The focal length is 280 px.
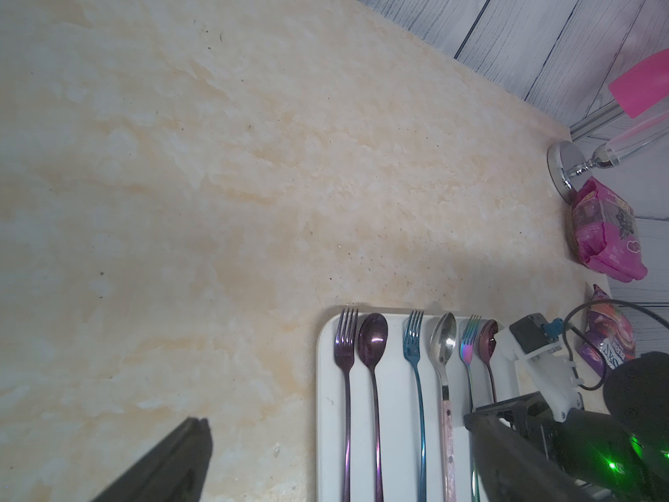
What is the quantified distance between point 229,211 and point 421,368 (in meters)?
0.27

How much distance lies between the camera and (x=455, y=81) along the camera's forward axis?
1.780 feet

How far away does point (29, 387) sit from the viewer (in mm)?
181

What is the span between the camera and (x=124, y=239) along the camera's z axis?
227 mm

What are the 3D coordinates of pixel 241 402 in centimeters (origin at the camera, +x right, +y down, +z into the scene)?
(-8.1, 12.2, 23.6)

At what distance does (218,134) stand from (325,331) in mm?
220

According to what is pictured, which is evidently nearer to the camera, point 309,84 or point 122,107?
point 122,107

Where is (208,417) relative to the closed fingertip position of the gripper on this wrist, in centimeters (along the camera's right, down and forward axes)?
(-10.1, 7.5, 12.9)

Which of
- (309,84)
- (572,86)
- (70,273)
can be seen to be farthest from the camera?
(572,86)

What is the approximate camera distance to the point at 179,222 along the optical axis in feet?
0.82

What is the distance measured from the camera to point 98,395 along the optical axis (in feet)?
0.64

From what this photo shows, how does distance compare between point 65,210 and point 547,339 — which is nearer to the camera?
point 65,210

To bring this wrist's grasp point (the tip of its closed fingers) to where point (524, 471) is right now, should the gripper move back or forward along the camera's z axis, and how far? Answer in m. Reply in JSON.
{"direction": "back", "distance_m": 0.032}

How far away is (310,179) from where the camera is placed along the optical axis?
0.33m

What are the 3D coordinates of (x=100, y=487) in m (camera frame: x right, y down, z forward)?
(-0.161, 0.151, 0.184)

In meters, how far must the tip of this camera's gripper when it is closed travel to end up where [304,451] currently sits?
0.20

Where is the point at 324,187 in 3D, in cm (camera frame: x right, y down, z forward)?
(-1.3, -7.0, 33.5)

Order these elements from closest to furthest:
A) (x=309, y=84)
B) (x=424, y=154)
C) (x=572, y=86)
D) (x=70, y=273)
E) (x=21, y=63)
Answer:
(x=70, y=273) < (x=21, y=63) < (x=309, y=84) < (x=424, y=154) < (x=572, y=86)

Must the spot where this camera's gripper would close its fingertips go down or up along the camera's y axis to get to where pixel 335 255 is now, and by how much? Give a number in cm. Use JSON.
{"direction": "up", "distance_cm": 4.7}

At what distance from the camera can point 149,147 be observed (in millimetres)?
255

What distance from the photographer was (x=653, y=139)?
0.52 metres

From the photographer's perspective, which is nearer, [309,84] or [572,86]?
[309,84]

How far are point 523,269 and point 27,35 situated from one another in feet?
2.18

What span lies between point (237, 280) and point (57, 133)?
18.3 centimetres

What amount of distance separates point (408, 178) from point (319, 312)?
232 millimetres

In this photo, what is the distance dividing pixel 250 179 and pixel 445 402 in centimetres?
31.8

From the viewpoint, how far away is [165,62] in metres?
0.28
